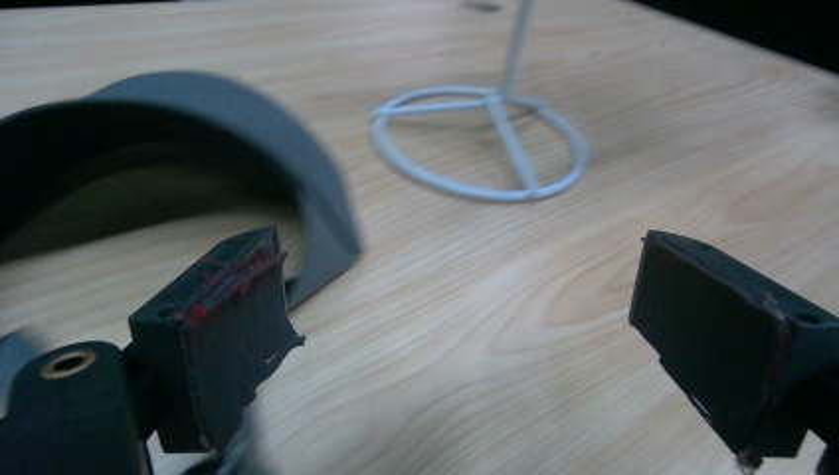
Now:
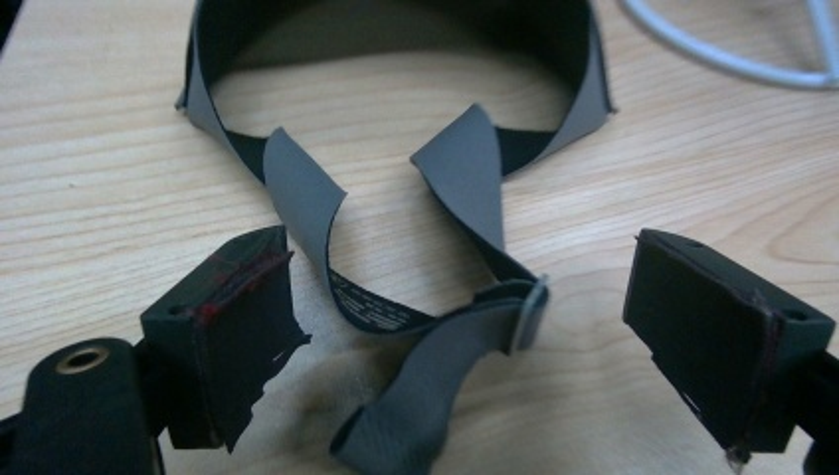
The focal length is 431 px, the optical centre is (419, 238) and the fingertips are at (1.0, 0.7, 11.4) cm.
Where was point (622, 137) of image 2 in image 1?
[372, 270]
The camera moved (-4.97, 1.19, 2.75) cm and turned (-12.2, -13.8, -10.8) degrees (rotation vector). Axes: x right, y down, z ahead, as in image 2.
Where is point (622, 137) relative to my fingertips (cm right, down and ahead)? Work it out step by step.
In image 1: (372, 270)
Lens distortion: small
With the camera's turn undone = (372, 270) rotated by (12.2, 13.8, 10.8) degrees = (480, 178)
Shift in x = 480 - 622 = -142 px
Pixels from centre = 480 - 419 = 61 px
Depth = (focal length * move right - pixels from centre * move ahead) / shift = (431 * (-4.97) - 61 * 2.75) / (-142) = (-2142.07 - 167.75) / (-142) = -2309.82 / (-142) = 16.3 cm
Right of the camera = (x - centre x) * depth / focal length = (622 - 419) * 16.3 / 431 = 7.7 cm
Down from the camera = (y - centre y) * depth / focal length = (137 - 238) * 16.3 / 431 = -3.8 cm
Offset = (right, down, depth) - fingertips = (7.7, -3.8, 16.3) - (1.0, 0.7, 11.4) = (6.7, -4.5, 4.9) cm
If I closed now, would that point be between the fingertips? no
